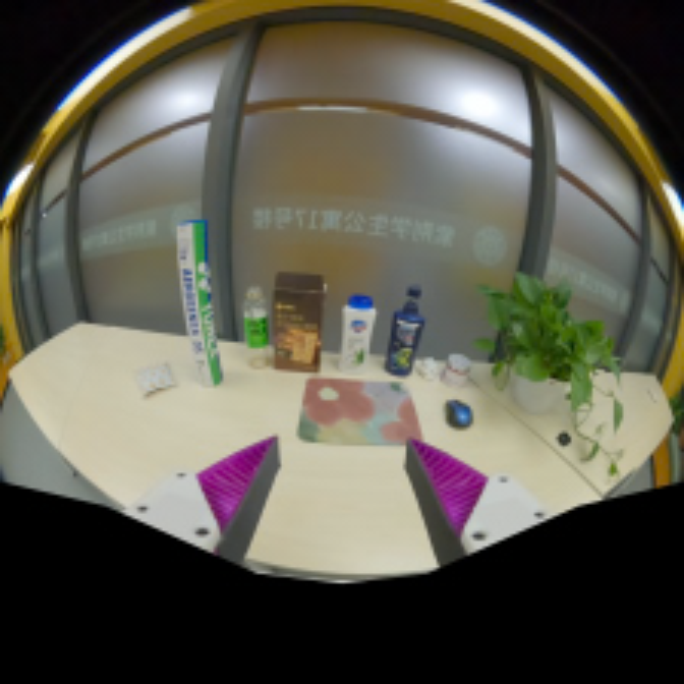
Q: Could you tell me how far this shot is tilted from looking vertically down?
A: 60°
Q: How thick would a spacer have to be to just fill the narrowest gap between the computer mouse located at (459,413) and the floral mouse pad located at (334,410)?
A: 69 mm
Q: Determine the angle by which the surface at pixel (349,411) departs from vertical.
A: 90°
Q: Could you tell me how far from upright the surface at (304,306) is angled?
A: 1°
